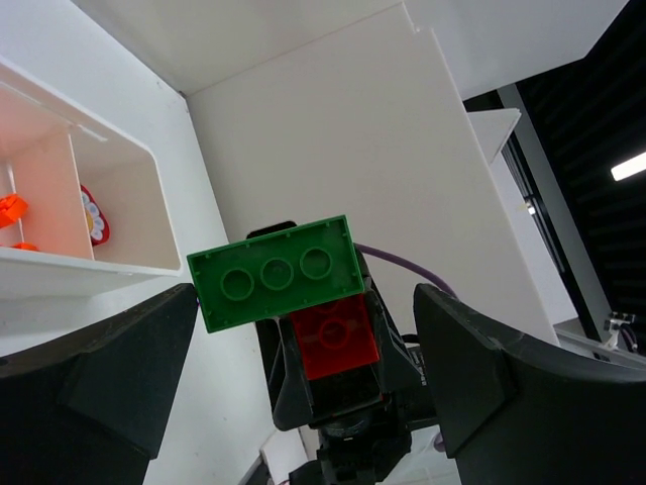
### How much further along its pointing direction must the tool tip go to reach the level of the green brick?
about 9 mm

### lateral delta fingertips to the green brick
5 mm to the left

